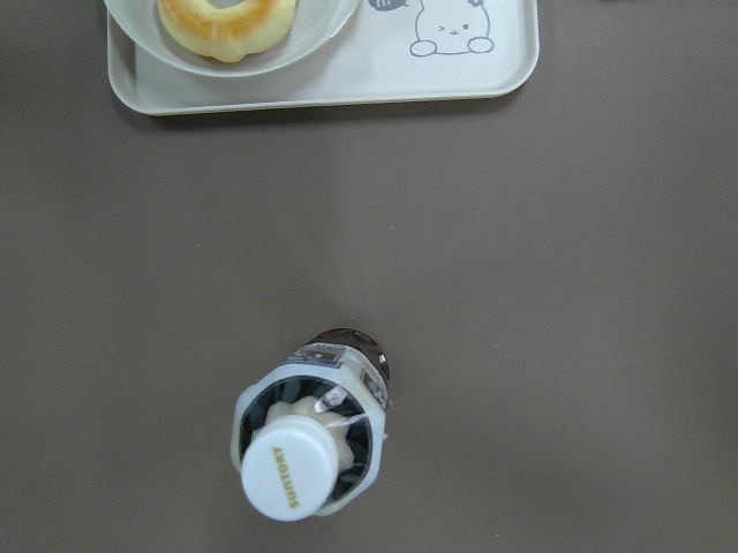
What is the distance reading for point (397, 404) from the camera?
1.236 feet

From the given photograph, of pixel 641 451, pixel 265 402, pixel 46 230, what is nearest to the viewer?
pixel 265 402

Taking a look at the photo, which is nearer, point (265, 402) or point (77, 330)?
point (265, 402)

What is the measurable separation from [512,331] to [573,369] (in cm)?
5.0

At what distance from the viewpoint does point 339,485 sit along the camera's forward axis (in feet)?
0.68

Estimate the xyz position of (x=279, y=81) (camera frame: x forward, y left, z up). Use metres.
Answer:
(0.386, 0.066, 0.140)

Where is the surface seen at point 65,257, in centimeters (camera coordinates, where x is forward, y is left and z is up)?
(39.0, 22.4, 1.3)

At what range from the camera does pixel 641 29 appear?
37.9cm

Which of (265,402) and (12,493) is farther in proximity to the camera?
(12,493)

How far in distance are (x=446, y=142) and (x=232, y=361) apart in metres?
0.22

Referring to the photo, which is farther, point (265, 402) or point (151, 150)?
point (151, 150)

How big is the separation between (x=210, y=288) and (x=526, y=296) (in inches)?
8.88

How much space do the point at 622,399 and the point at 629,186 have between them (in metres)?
0.15

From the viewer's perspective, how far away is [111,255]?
0.39m

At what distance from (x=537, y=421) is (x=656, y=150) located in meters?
0.21

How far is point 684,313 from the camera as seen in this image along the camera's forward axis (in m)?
0.37

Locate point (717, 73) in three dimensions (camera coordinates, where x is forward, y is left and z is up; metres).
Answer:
(0.376, -0.246, 0.143)

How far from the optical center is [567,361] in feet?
1.22

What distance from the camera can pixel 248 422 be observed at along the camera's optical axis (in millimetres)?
212

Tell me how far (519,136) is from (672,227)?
124 mm

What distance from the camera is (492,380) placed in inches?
14.73

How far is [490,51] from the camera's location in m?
0.38

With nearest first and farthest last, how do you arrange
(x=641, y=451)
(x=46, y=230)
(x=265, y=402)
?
(x=265, y=402)
(x=641, y=451)
(x=46, y=230)
